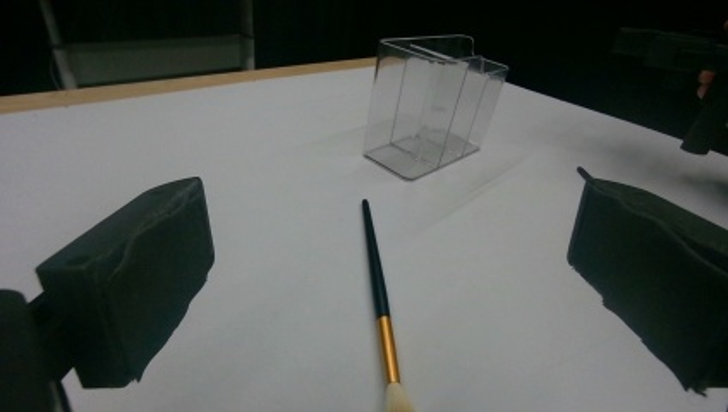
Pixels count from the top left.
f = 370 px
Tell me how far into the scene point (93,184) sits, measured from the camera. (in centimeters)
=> Somewhere near 26.1 cm.
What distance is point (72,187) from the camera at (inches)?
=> It's roughly 10.1 in from the lens.
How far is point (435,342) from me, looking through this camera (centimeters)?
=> It's roughly 19.3 cm from the lens.
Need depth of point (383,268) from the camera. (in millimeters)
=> The depth is 232 mm.
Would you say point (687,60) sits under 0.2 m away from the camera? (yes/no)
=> no
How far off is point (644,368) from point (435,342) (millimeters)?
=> 114 mm
